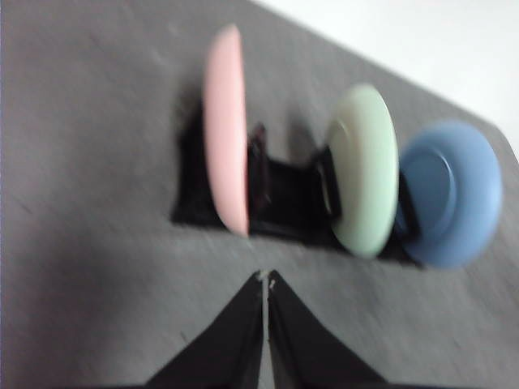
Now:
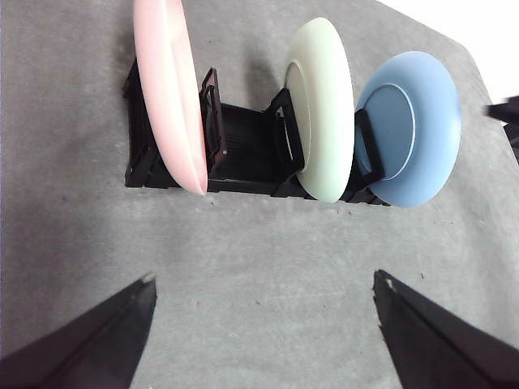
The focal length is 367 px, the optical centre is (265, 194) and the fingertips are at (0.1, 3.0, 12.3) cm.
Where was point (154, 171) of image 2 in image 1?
[199, 211]
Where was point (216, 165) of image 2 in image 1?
[257, 210]
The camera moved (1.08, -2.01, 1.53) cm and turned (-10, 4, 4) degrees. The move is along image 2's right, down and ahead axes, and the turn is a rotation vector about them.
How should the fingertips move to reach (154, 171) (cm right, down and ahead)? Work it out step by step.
In image 1: (199, 211)
Lens distortion: small
Corrected for the turn = (199, 211) rotated by (10, -4, -4) degrees = (171, 152)
Disparity in y = 152 − 171 = -19 px
Pixels from centre = 152 − 194 = -42 px
Depth = (focal length × move down − pixels from centre × move ahead) / disparity = (367 × (-2.01) − (-42) × 1.53) / (-19) = (-737.67 − (-64.26)) / (-19) = -673.41 / (-19) = 35.4 cm
Right of the camera = (x − centre x) × depth / focal length = (154 − 265) × 35.4 / 367 = -10.7 cm
Down from the camera = (y − centre y) × depth / focal length = (171 − 194) × 35.4 / 367 = -2.2 cm
From the fingertips = (right, down, depth) − fingertips = (-10.7, -2.2, 35.4) − (0.1, 3.0, 12.3) = (-10.8, -5.2, 23.1) cm
Between the fingers? no
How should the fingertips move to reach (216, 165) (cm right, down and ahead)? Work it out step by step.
In image 1: (257, 210)
Lens distortion: small
Corrected for the turn = (257, 210) rotated by (10, -4, -4) degrees = (230, 147)
Disparity in y = 147 − 165 = -18 px
Pixels from centre = 147 − 194 = -47 px
Depth = (focal length × move down − pixels from centre × move ahead) / disparity = (367 × (-2.01) − (-47) × 1.53) / (-18) = (-737.67 − (-71.91)) / (-18) = -665.76 / (-18) = 37.0 cm
Right of the camera = (x − centre x) × depth / focal length = (216 − 265) × 37.0 / 367 = -4.9 cm
Down from the camera = (y − centre y) × depth / focal length = (165 − 194) × 37.0 / 367 = -2.9 cm
From the fingertips = (right, down, depth) − fingertips = (-4.9, -2.9, 37.0) − (0.1, 3.0, 12.3) = (-5.0, -5.9, 24.7) cm
Between the fingers? no
